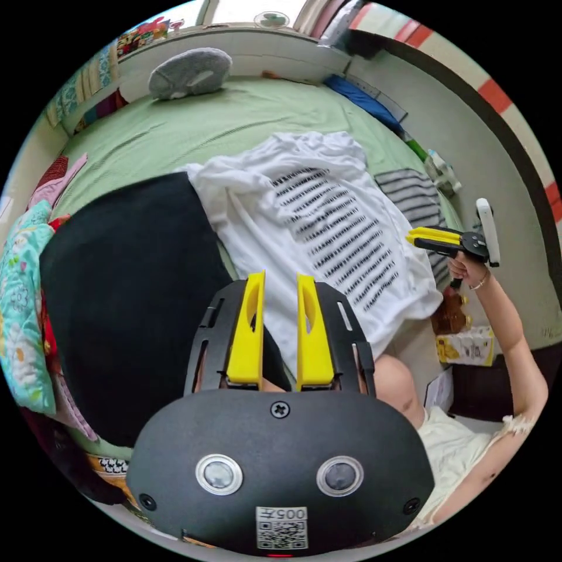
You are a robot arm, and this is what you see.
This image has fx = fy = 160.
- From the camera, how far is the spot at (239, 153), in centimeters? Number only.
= 39.4
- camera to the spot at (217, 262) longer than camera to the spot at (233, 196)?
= No
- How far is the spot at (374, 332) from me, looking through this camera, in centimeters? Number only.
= 38.9
